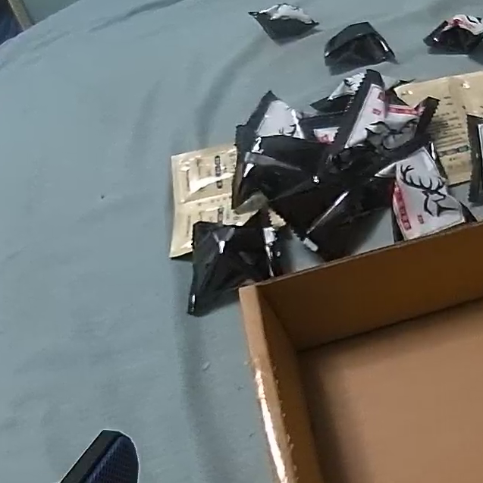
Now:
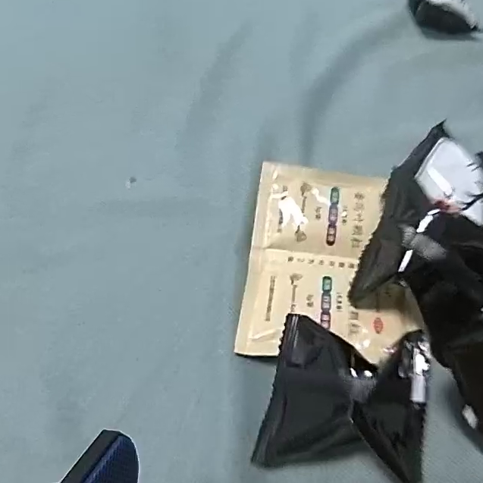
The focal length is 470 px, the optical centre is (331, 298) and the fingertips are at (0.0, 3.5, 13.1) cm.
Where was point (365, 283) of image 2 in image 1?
[236, 196]
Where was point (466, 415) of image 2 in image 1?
[308, 245]
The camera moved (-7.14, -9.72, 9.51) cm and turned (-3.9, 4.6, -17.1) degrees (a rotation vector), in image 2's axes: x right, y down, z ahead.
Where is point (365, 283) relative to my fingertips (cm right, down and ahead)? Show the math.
In image 1: (236, 196)
Lens distortion: small
Without the rotation = (236, 196) rotated by (3.9, -4.6, 17.1) degrees = (235, 130)
Shift in y = 130 - 283 = -153 px
Pixels from centre = 130 - 298 = -168 px
Depth = (focal length * move down - pixels from centre * move ahead) / shift = (470 * (-9.72) - (-168) * 9.51) / (-153) = (-4568.4 - (-1597.68)) / (-153) = -2970.72 / (-153) = 19.4 cm
Right of the camera = (x - centre x) * depth / focal length = (365 - 331) * 19.4 / 470 = 1.4 cm
Down from the camera = (y - centre y) * depth / focal length = (283 - 298) * 19.4 / 470 = -0.6 cm
Offset = (right, down, depth) - fingertips = (1.4, -0.6, 19.4) - (0.0, 3.5, 13.1) = (1.4, -4.1, 6.3) cm
Is that point where the fingertips would close? no
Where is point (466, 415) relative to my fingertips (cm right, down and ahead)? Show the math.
In image 1: (308, 245)
Lens distortion: small
Without the rotation = (308, 245) rotated by (3.9, -4.6, 17.1) degrees = (292, 202)
Shift in y = 202 - 415 = -213 px
Pixels from centre = 202 - 298 = -96 px
Depth = (focal length * move down - pixels from centre * move ahead) / shift = (470 * (-9.72) - (-96) * 9.51) / (-213) = (-4568.4 - (-912.96)) / (-213) = -3655.44 / (-213) = 17.2 cm
Right of the camera ≈ 5.2 cm
Down from the camera ≈ 4.5 cm
Offset = (right, down, depth) - fingertips = (5.2, 4.5, 17.2) - (0.0, 3.5, 13.1) = (5.2, 1.0, 4.1) cm
Is that point where the fingertips would close? no
